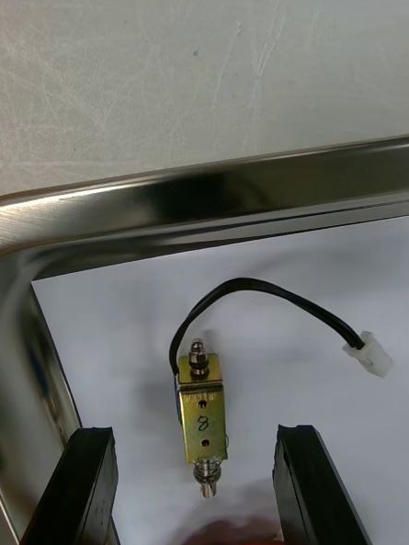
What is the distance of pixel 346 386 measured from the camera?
12.7 cm

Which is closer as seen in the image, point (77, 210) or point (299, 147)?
point (77, 210)

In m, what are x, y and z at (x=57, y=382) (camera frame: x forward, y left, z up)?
(0.114, 0.047, -0.035)

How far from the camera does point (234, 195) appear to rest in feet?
0.24

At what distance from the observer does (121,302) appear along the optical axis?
0.11 metres

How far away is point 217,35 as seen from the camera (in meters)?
0.09

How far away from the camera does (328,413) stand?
13.0 cm

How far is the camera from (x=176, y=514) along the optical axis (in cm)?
14.0

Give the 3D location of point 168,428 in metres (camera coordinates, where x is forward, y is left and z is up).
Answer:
(0.126, 0.013, -0.055)

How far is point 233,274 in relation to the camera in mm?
111

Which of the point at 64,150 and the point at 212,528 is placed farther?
the point at 212,528

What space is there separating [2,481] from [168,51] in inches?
4.87

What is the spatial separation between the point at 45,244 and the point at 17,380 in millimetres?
51

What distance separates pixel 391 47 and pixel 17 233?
4.17 inches

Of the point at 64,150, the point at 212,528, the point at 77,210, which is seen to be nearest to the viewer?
the point at 77,210

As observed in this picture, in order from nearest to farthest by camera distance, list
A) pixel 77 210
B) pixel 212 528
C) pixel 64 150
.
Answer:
pixel 77 210
pixel 64 150
pixel 212 528

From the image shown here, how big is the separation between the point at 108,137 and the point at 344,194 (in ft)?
0.20

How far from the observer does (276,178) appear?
7.4 cm

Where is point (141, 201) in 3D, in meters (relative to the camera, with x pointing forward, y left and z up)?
(0.073, 0.013, 0.014)

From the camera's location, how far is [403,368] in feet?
0.41

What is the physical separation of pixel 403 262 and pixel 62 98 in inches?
4.38

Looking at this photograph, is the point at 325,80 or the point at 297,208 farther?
the point at 325,80

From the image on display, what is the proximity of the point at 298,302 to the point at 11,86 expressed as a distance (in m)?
0.10
